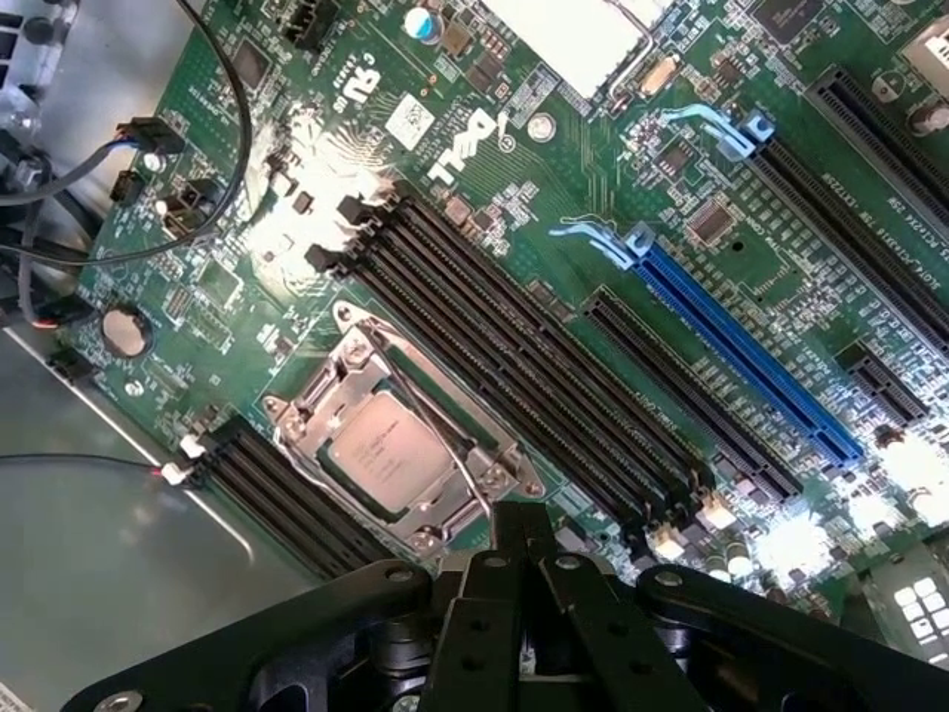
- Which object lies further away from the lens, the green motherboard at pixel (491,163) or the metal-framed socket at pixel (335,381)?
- It would be the metal-framed socket.
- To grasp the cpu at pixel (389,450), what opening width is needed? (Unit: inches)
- I'd say 1.6 inches.
